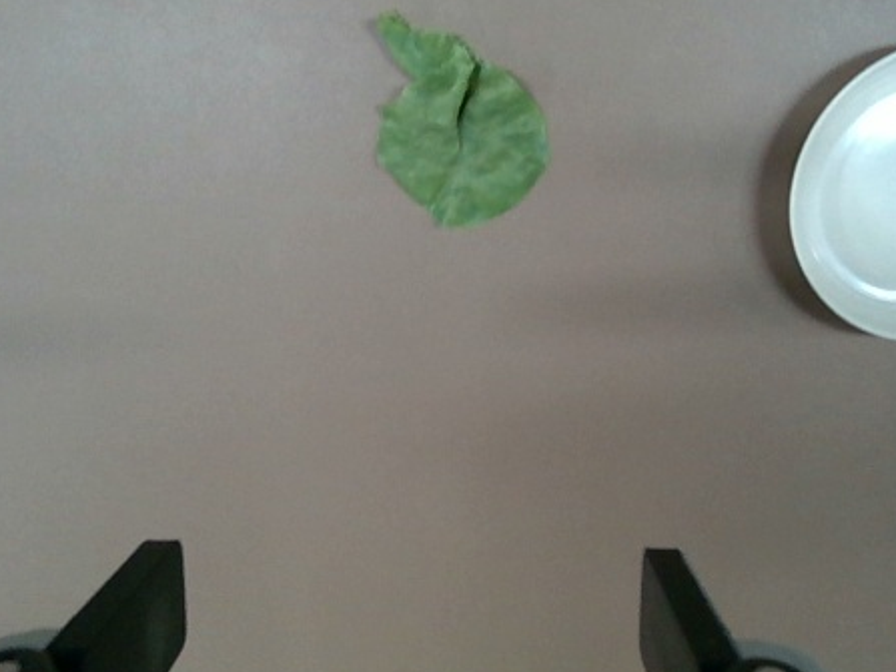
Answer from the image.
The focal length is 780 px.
Query: Am I right that the lettuce is wider than 20 cm?
A. Yes
B. No
Result: B.
Query: the depth at the lettuce?
A. 77 cm
B. 51 cm
Result: B.
